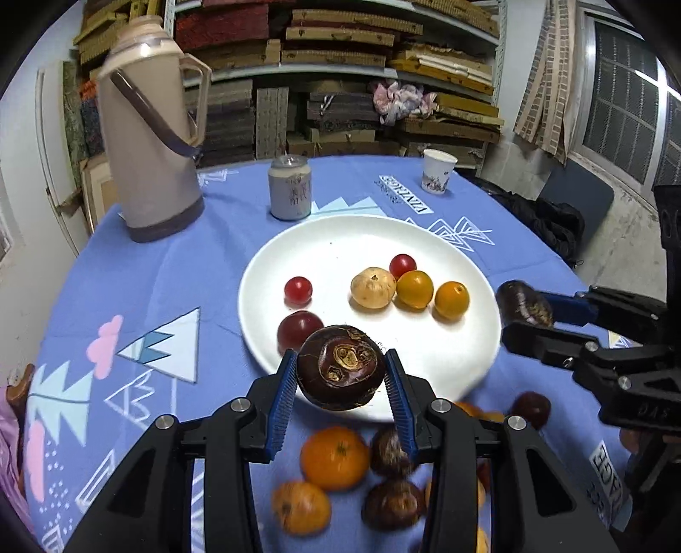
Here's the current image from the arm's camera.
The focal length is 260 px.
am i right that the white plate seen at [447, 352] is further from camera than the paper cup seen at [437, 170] Nope.
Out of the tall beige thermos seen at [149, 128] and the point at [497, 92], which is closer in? The tall beige thermos seen at [149, 128].
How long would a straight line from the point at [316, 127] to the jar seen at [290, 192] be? About 108.7 centimeters.
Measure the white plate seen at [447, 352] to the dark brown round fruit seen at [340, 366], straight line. About 16.0 centimeters.
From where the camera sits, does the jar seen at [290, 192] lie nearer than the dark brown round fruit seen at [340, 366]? Nope.
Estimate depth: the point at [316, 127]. About 117.6 centimeters.
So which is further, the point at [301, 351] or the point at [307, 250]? The point at [307, 250].
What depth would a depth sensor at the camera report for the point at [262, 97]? About 99.1 centimeters.
